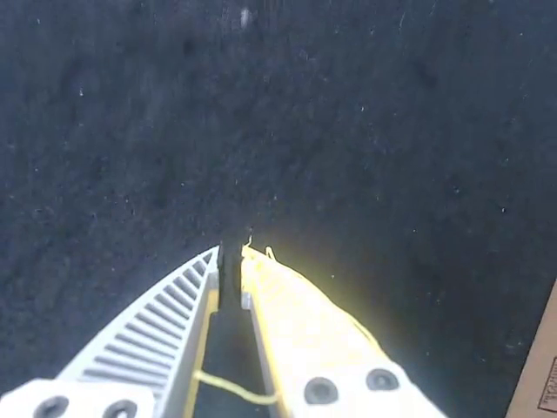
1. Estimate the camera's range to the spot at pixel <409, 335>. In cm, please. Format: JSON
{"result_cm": 17}
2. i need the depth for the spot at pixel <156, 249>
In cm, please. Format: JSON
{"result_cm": 16}
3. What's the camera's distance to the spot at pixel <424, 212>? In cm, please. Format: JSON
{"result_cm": 19}
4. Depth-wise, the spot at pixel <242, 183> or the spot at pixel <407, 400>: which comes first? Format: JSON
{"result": "spot at pixel <407, 400>"}
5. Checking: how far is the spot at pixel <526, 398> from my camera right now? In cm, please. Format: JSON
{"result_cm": 16}
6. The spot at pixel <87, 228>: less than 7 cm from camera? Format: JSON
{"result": false}
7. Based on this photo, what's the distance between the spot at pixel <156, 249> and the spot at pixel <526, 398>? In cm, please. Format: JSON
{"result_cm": 17}
